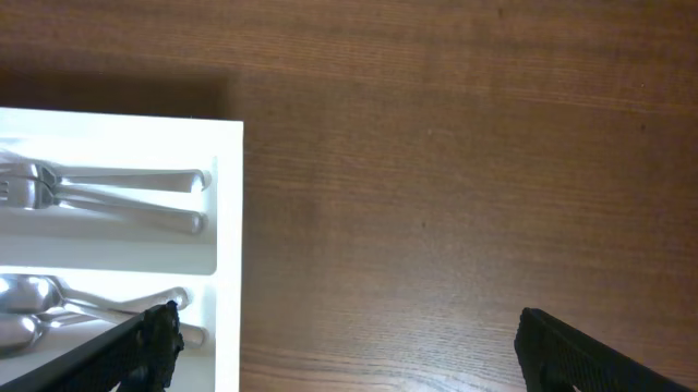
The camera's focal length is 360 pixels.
the fork located at (25, 194) left/right from fingers: 0.272 meters left
tool-frame move to the spoon located at (23, 328): 0.279 meters left, 0.159 meters down, 0.153 meters forward
approach-axis distance from the fingertips to the fork located at (25, 194): 0.196 meters
